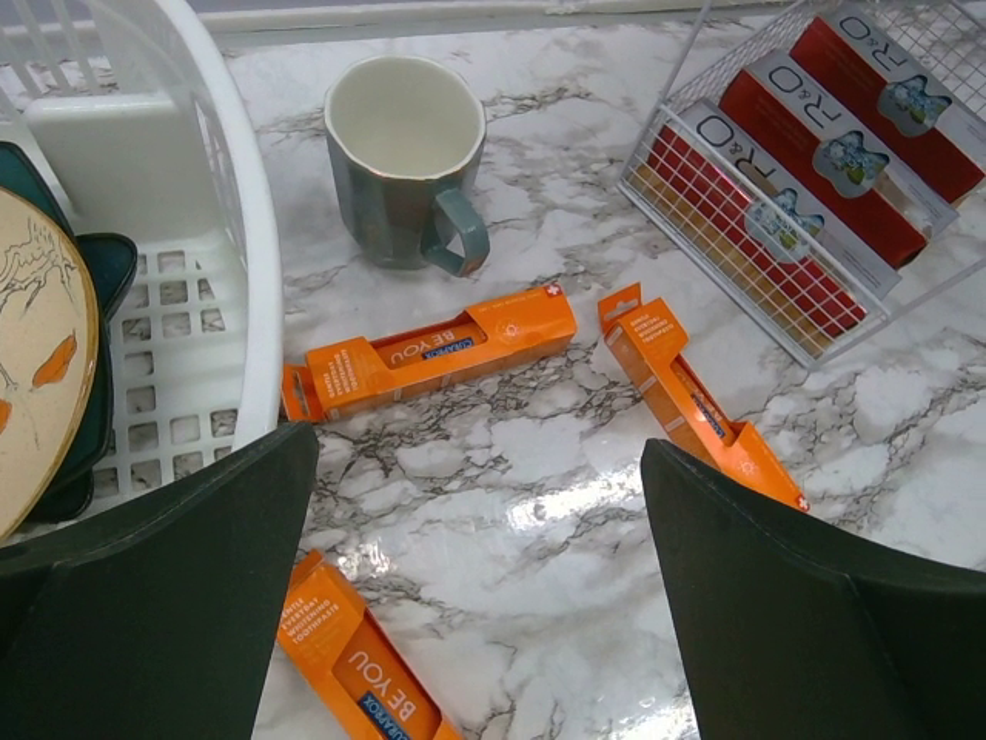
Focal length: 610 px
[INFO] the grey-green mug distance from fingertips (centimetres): 22.1
